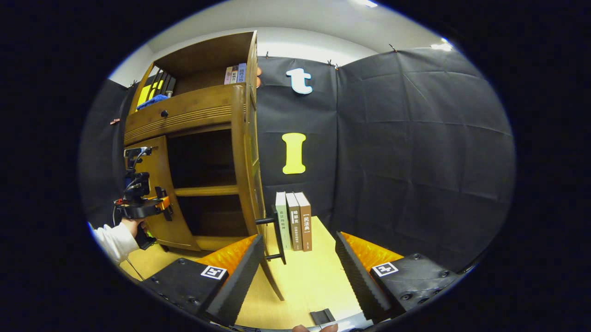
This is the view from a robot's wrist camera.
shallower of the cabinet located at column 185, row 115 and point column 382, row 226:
the cabinet located at column 185, row 115
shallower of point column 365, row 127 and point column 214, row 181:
point column 214, row 181
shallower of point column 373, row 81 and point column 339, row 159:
point column 373, row 81
